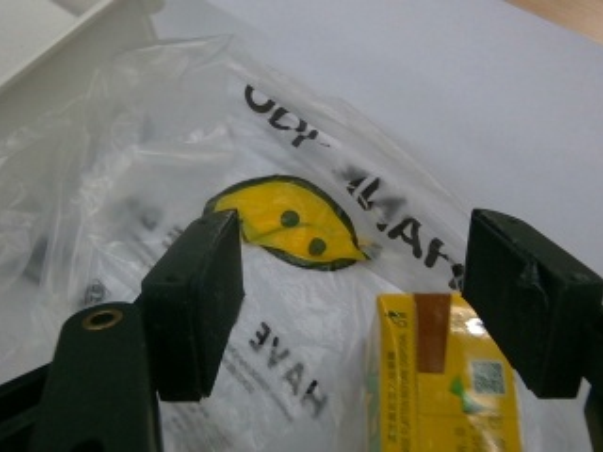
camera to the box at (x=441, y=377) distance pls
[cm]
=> 12 cm
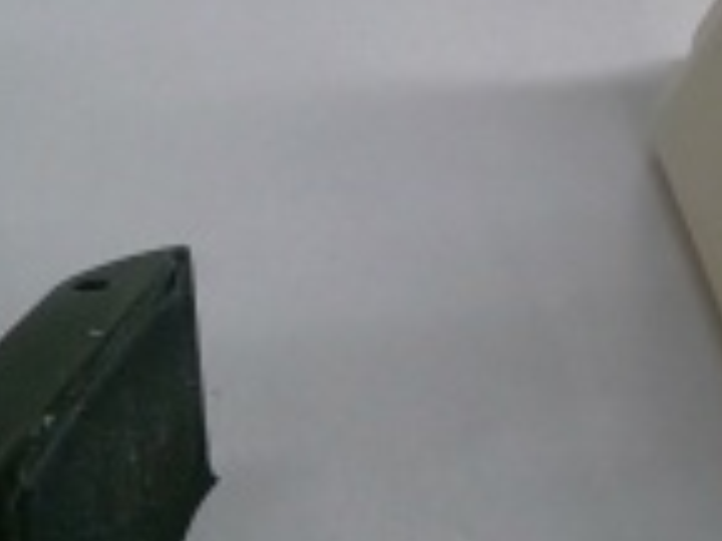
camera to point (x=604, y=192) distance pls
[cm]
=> 18 cm
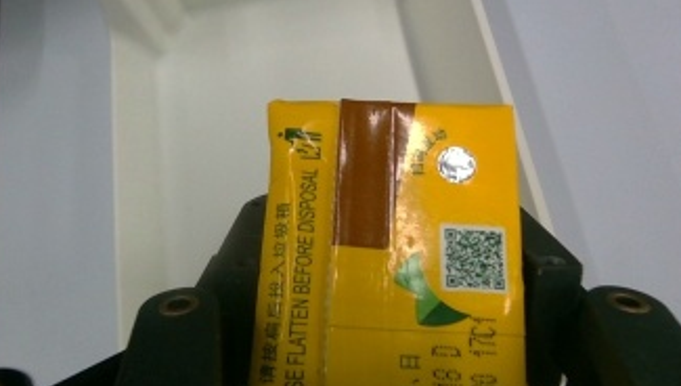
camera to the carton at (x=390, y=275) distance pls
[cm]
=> 7 cm
